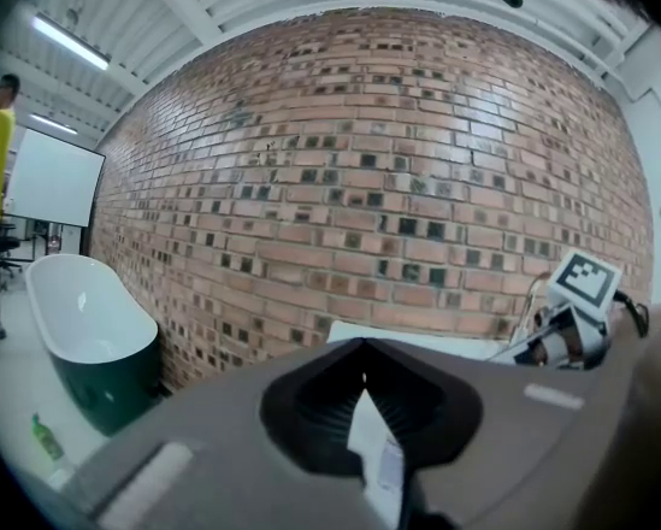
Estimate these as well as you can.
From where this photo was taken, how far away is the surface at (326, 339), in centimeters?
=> 51.0 cm.
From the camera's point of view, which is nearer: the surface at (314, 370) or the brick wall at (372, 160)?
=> The surface at (314, 370).
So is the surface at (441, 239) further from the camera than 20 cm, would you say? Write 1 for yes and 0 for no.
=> 1
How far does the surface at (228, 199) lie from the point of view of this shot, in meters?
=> 0.592 m.
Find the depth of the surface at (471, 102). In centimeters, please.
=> 35.4 cm.
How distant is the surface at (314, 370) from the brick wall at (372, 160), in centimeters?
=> 52.9 cm.
